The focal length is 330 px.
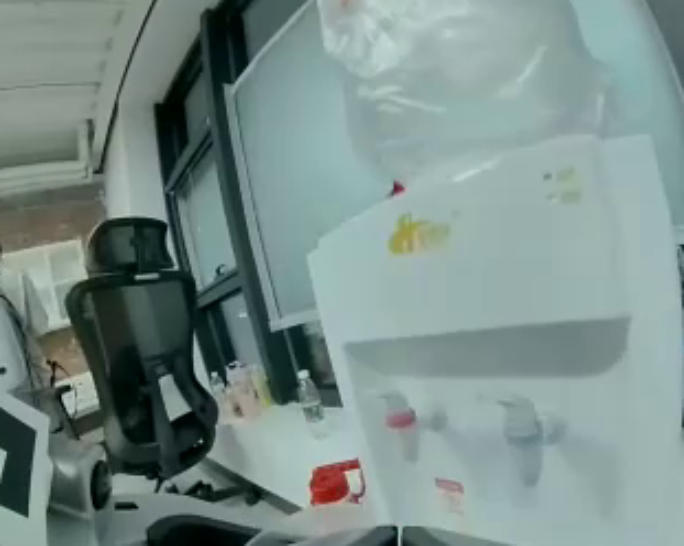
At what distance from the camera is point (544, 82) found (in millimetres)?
241

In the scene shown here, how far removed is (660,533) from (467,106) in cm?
35.5

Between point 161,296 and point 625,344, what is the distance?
132.4 centimetres

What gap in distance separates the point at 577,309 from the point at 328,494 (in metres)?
0.459

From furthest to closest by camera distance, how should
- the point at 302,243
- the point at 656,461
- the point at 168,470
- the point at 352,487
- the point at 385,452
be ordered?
the point at 302,243 → the point at 168,470 → the point at 352,487 → the point at 385,452 → the point at 656,461

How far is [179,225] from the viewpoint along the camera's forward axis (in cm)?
235.5

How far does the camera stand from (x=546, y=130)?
0.811 feet

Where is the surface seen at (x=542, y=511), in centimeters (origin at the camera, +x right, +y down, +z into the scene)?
(15.6, 18.3, 18.4)

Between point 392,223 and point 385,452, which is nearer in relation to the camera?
point 392,223

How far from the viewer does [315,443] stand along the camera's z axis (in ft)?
3.106

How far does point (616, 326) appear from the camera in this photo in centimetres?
14.1

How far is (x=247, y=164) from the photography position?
166.5 centimetres

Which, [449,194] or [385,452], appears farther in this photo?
[385,452]

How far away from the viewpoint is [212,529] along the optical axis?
0.399 ft

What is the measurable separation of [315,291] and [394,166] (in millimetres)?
144

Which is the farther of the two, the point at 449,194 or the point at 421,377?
the point at 421,377

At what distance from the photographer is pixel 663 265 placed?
0.401 feet

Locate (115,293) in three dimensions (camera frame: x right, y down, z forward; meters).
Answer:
(-0.744, 0.031, 1.040)

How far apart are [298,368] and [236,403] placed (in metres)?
0.341

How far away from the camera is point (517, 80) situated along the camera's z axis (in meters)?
0.248

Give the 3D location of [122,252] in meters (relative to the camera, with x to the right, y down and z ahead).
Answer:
(-0.727, -0.101, 1.073)

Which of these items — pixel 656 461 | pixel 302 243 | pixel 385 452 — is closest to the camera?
pixel 656 461

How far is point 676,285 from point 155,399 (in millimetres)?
1332
